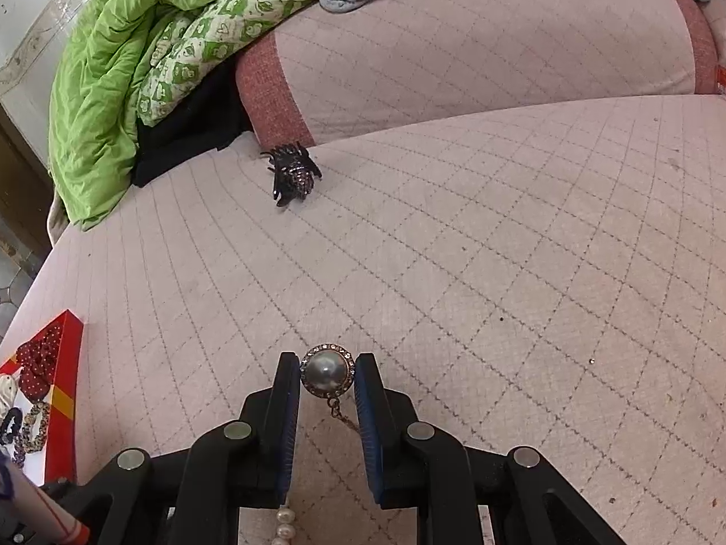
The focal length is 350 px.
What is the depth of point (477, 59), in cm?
34.0
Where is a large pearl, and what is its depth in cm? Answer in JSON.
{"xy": [327, 368], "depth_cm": 12.4}
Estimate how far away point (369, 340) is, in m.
0.216
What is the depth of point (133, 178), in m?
0.570
